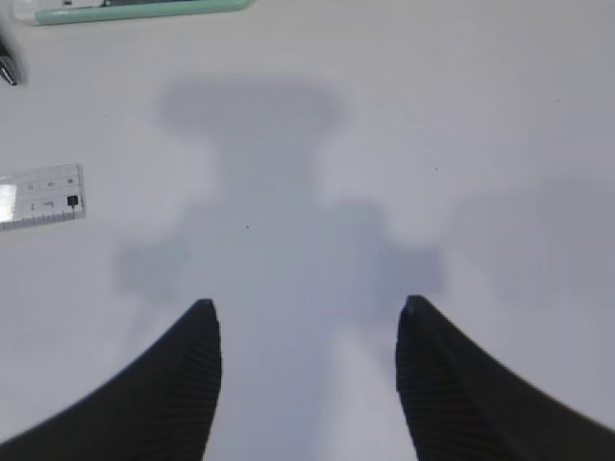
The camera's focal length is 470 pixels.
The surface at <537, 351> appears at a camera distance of twenty-two centimetres.
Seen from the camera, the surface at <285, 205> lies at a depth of twenty-four centimetres.
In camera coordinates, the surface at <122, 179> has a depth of twenty-five centimetres.
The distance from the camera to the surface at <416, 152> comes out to twenty-four centimetres.
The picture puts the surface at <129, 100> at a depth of twenty-six centimetres.
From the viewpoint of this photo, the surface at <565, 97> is twenty-four centimetres away.
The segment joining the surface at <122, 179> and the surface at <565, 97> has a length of twenty-three centimetres.
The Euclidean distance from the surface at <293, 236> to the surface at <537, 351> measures thirteen centimetres.
